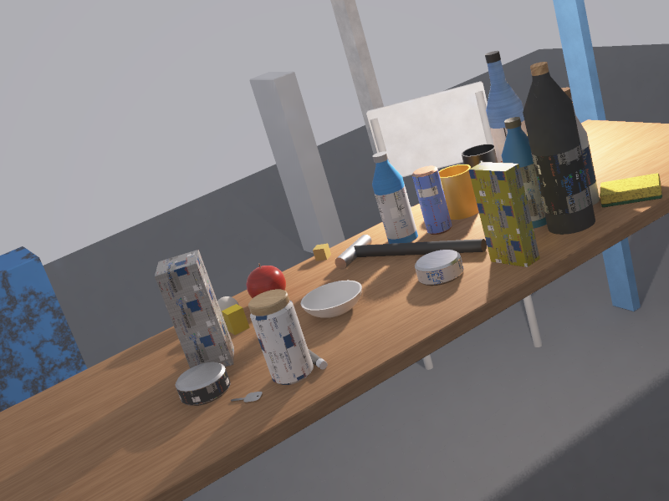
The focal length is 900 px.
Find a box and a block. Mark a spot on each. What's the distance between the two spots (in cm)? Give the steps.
Box: pixel (504, 213), depth ≈ 156.2 cm
Block: pixel (235, 319), depth ≈ 166.0 cm
Difference across the image ≈ 51.3 cm
Depth difference = 166.0 - 156.2 = 9.8 cm
Straight-line distance = √(difference across the image² + depth difference²) = √(51.3² + 9.8²) = 52.2 cm
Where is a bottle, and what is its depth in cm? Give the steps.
Location: (557, 154)
Edges: (538, 63), (572, 232)
Size in pixels = √((572 - 538)² + (232 - 63)²) = 172 px
Real size ≈ 31.5 cm
Depth = focal length · real size / size in pixels = 900 · 31.5 / 172 = 164.8 cm
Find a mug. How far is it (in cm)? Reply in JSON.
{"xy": [458, 191], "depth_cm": 186.8}
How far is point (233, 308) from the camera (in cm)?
167.1
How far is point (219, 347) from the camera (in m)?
1.538
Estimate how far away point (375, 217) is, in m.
4.805
